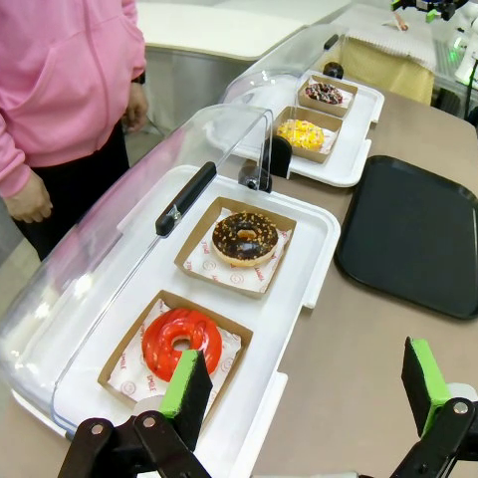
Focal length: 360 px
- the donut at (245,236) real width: 3.6 inches
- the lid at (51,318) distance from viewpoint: 9.8 inches
